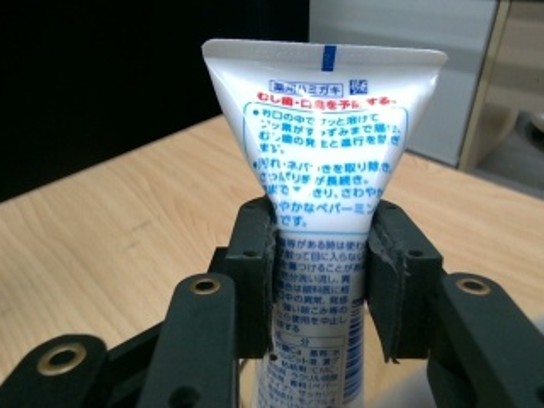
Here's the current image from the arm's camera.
The distance from the camera to the white toothpaste tube seen at (322,145) comes out to 97 mm.
The distance from the camera to the point at (313,223) comes out to 93 mm.
The distance from the camera to the point at (164,206) comes out to 371 mm.
The distance from the camera to the point at (220,238) comes out to 326 mm.
The distance from the camera to the point at (102,201) comes out to 386 mm.
